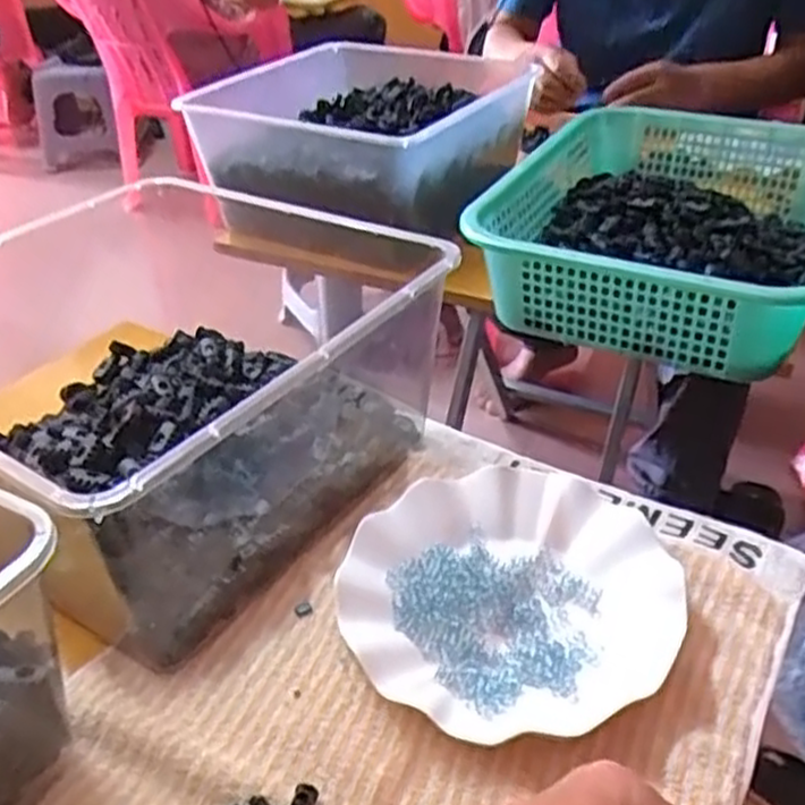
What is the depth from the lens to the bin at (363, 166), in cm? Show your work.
Opposite edges: (173, 104), (517, 152)
Physical span parallel to the image plane ≈ 38.3 cm
Span in the image = sqrt((517 - 173)^2 + (152 - 104)^2) = 347 px
Focal length ≈ 830 px
Distance = focal length * physical span / span in the image = 830 * 38.3 / 347 = 91.6 cm
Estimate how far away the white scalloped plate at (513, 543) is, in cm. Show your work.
Opposite edges: (337, 605), (687, 605)
Physical span parallel to the image plane ≈ 19.7 cm
Span in the image = 687 - 337 = 350 px
Distance = focal length * physical span / span in the image = 830 * 19.7 / 350 = 46.7 cm
